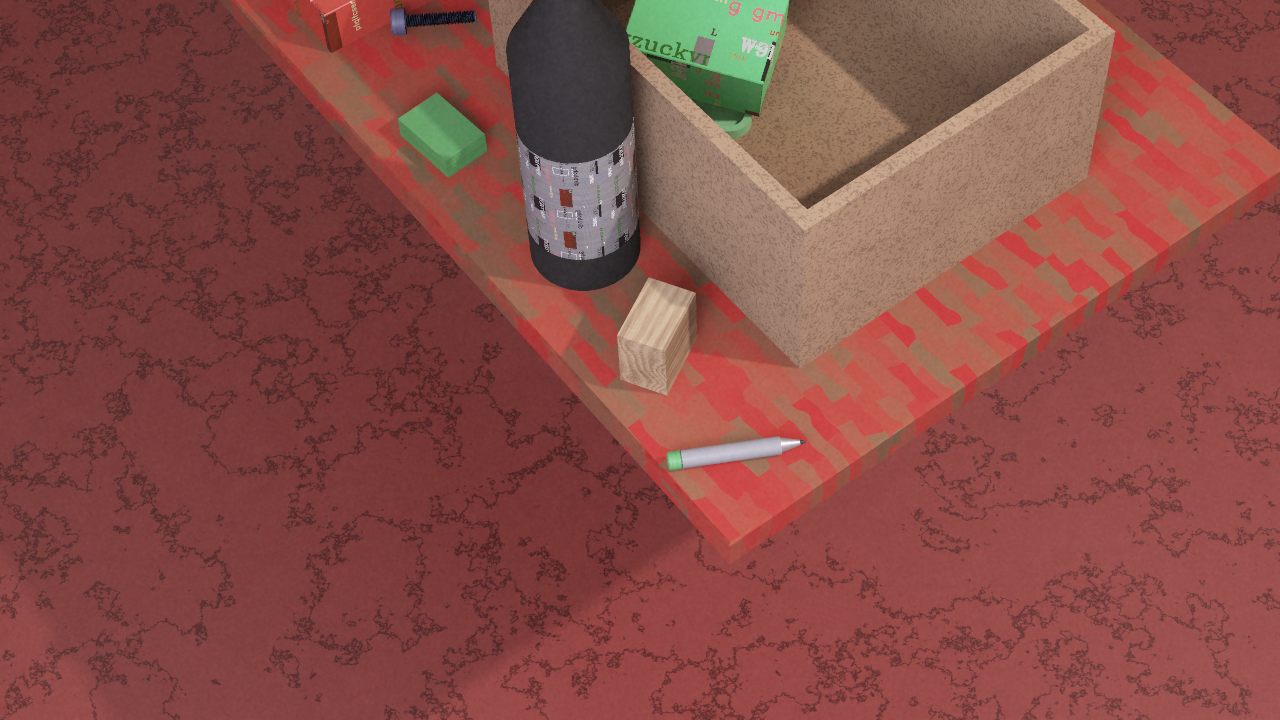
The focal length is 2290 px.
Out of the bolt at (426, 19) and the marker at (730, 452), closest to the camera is the marker.
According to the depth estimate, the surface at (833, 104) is 189 cm from the camera.
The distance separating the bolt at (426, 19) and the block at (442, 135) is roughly 14 cm.
